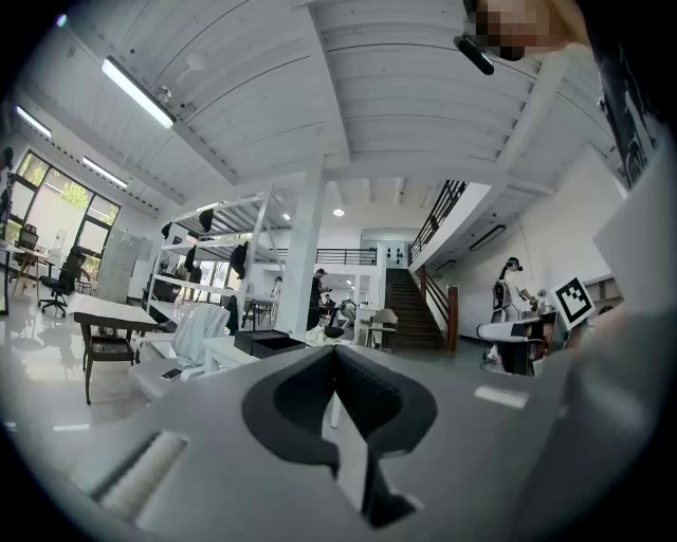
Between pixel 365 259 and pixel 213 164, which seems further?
pixel 365 259

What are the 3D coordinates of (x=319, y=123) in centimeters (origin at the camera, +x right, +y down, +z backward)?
(-15.1, -164.5, -145.4)

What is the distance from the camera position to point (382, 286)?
3177 mm

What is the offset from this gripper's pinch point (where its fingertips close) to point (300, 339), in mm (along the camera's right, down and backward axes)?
(-247, 483, -997)

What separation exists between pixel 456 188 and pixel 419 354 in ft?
12.057

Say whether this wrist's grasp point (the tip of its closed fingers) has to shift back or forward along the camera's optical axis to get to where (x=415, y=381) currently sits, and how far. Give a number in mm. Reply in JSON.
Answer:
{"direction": "back", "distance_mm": 53}

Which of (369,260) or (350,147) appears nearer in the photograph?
(350,147)

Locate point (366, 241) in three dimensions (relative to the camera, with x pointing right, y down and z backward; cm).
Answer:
(151.6, -114.8, -712.4)

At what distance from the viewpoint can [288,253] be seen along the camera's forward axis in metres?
1.585

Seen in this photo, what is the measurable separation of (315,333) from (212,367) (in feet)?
2.087

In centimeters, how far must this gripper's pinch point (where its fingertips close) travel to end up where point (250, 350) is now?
68.6

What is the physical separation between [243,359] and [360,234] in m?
7.043

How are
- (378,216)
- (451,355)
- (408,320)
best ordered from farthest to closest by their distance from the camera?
(378,216) > (408,320) > (451,355)

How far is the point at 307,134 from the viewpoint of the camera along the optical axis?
1.609 m

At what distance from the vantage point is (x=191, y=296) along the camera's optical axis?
3.691 meters

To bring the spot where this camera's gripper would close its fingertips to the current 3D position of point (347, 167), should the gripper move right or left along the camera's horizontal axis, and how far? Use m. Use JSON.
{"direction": "right", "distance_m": 0.169}

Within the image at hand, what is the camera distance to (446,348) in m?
2.630

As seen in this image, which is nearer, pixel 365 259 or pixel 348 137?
pixel 348 137

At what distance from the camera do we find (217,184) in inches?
96.53

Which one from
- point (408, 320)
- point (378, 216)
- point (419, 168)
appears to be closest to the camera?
point (419, 168)

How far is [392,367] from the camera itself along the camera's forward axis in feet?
0.222

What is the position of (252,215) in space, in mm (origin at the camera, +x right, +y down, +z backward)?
(-888, -567, -1598)

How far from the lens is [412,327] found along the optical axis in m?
3.462

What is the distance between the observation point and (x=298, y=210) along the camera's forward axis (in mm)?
1712

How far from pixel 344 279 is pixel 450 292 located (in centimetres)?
462.4

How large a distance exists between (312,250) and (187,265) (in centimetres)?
128.7

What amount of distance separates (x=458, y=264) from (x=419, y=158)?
4120mm
